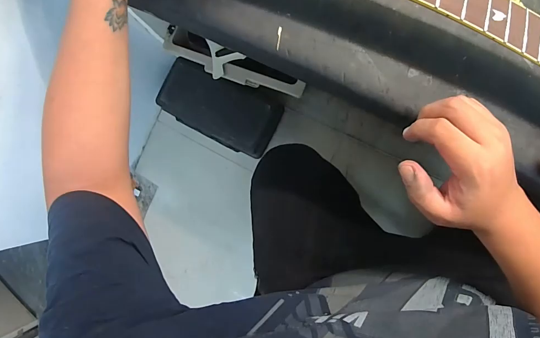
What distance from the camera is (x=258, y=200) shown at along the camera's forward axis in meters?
0.593

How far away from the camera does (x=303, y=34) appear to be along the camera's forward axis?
308mm

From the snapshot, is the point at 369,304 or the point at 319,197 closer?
the point at 369,304

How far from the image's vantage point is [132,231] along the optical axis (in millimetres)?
311

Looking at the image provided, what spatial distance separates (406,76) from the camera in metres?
0.301

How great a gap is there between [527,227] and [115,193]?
40.8cm

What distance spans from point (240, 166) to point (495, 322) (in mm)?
913

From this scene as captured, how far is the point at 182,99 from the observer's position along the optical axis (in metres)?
0.918

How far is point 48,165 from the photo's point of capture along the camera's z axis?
296 mm

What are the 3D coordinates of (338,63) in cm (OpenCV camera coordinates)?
(6.5, -10.0, 30.8)

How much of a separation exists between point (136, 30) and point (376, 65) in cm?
74.9

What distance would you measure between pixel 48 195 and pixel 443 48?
1.439 feet

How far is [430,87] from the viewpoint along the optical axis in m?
0.299

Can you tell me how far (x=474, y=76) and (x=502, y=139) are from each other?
0.094 meters

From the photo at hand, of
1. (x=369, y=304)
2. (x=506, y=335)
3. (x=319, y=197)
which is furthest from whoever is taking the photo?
(x=319, y=197)

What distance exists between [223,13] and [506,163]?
305 millimetres

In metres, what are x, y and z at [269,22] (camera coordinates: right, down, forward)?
(-0.002, -0.141, 0.310)

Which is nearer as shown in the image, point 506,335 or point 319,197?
point 506,335

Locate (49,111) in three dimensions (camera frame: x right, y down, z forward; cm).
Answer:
(-21.9, -4.4, 28.0)

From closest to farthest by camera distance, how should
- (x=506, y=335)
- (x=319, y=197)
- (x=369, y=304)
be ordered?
1. (x=506, y=335)
2. (x=369, y=304)
3. (x=319, y=197)

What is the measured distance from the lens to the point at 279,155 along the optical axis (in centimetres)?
61.3

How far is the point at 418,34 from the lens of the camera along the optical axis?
296 mm
